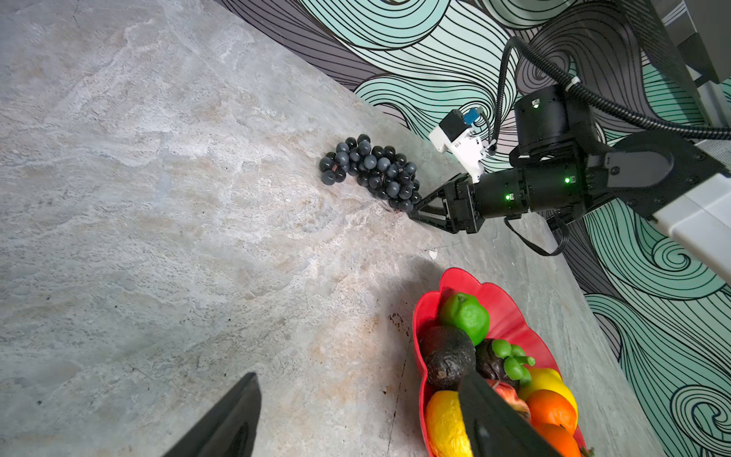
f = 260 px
In an unaltered print of this photo, which half, left or right, should you tell a friend to check for the part of the red scalloped fruit bowl seen at (508, 327)? right
Turn this photo upside down. Is the avocado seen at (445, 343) then to the right or left of the gripper? left
Seen from the wrist camera, if the avocado were carried over to a box held by the gripper, which way would the avocado move, right or left? left
In which direction, left or right, would the red scalloped fruit bowl seen at (508, 327) travel across the frame if it were taken away from the middle? right
